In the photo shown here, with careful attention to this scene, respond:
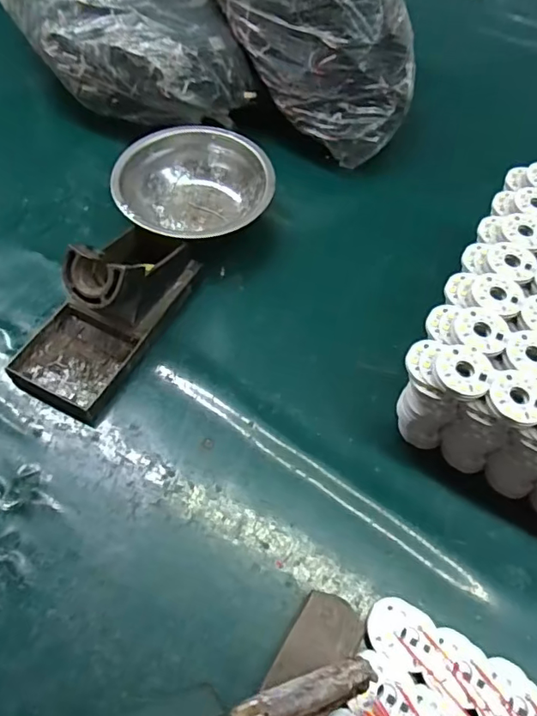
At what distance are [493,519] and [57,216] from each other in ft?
1.336

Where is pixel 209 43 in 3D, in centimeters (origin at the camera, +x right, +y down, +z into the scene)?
(-5.0, -26.9, 44.8)

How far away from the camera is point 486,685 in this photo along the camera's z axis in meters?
0.277

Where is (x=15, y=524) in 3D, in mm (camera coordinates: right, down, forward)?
(-151, 99, 312)

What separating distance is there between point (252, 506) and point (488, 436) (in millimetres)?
146

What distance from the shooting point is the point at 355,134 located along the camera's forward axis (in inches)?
18.49

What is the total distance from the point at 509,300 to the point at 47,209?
371mm

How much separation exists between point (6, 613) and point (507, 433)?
297 millimetres

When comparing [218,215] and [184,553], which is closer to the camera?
[184,553]

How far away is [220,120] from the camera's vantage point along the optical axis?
0.510 m

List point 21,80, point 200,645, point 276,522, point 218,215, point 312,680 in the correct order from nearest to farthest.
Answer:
point 312,680
point 200,645
point 276,522
point 218,215
point 21,80

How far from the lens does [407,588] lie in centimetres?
30.8

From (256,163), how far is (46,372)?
0.239m

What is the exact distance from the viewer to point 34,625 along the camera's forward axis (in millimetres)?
285

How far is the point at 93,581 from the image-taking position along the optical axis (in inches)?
11.75

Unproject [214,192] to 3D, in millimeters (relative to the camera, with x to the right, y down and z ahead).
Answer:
(-49, -147, 467)

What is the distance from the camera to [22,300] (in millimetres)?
395

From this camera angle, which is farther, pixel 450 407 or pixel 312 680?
pixel 450 407

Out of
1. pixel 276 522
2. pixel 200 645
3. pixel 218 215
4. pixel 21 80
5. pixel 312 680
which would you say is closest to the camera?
pixel 312 680

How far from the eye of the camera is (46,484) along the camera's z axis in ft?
1.067

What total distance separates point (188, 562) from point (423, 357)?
0.182m

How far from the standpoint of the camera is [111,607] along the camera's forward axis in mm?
291

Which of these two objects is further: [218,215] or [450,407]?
[218,215]
